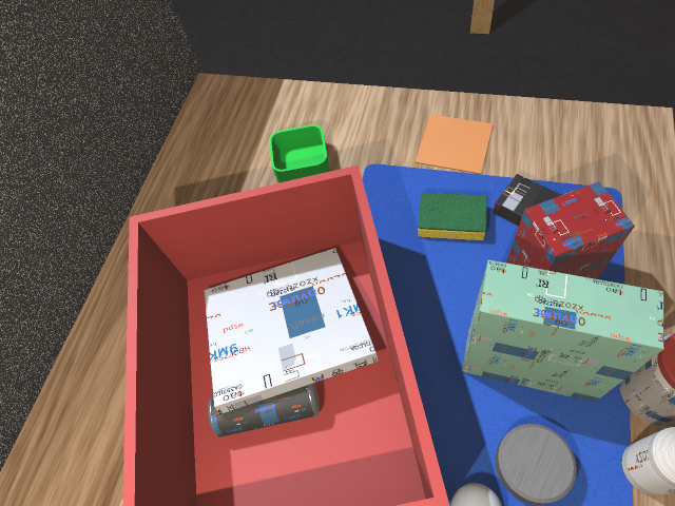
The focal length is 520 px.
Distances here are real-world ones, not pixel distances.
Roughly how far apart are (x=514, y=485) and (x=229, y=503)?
0.339m

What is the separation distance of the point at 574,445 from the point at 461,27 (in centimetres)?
219.0

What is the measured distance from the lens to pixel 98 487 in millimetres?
667

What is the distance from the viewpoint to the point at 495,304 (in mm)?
506

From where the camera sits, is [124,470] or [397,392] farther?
[397,392]

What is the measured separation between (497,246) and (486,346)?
0.756ft

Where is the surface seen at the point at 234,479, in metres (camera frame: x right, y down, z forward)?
(-0.129, 0.284, 0.648)

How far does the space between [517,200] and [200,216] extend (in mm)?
456

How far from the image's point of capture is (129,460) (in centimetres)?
51.0

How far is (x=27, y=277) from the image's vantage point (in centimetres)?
69.0

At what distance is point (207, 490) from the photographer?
0.645m

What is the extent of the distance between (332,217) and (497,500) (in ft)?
1.319

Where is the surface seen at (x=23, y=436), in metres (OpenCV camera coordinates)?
(-0.433, 0.254, 0.712)

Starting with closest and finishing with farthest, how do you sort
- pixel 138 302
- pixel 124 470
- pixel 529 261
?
pixel 124 470
pixel 138 302
pixel 529 261

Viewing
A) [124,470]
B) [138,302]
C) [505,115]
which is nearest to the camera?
[124,470]

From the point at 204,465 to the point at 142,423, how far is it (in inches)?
6.03

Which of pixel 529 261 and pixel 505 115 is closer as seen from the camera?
pixel 529 261

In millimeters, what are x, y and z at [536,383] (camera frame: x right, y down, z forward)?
(247, 162, 640)

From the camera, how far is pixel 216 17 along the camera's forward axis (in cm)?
264.4

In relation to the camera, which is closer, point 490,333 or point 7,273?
point 490,333

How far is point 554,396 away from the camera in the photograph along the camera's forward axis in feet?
2.142

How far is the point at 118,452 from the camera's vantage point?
2.250 feet

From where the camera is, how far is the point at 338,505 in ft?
2.032
